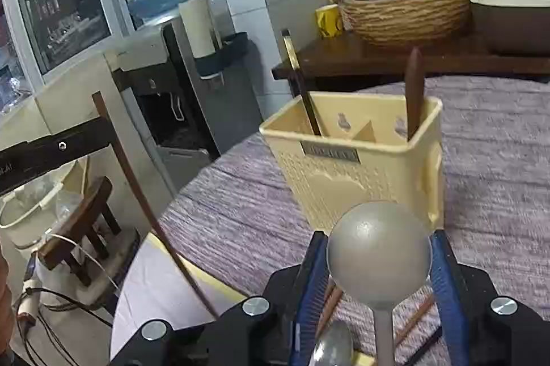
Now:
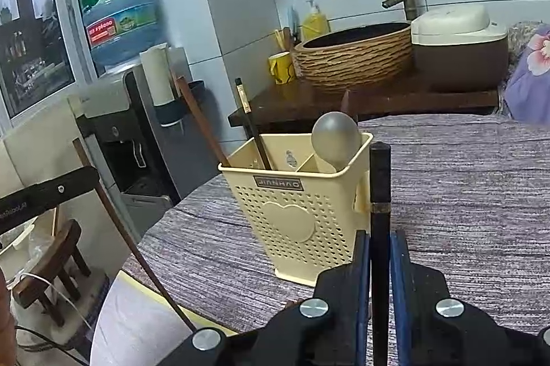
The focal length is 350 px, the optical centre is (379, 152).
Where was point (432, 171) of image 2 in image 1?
[491, 142]
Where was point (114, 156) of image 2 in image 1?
[151, 108]
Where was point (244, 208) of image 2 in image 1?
[288, 175]
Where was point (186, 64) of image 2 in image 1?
[229, 15]
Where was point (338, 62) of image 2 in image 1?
[390, 16]
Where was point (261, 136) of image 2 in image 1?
[309, 95]
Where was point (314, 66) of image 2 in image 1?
[365, 19]
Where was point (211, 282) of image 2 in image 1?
[247, 252]
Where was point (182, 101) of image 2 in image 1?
[224, 53]
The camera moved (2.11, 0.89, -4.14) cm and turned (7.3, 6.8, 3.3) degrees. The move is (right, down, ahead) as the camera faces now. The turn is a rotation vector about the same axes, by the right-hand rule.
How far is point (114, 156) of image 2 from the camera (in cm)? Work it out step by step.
Same point in image 1: (151, 108)
Lens distortion: too large to triangulate
Depth by eye ≈ 95.3 cm
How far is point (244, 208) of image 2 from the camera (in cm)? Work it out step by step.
Same point in image 1: (288, 175)
Lens distortion: too large to triangulate
Depth by eye ≈ 33.2 cm
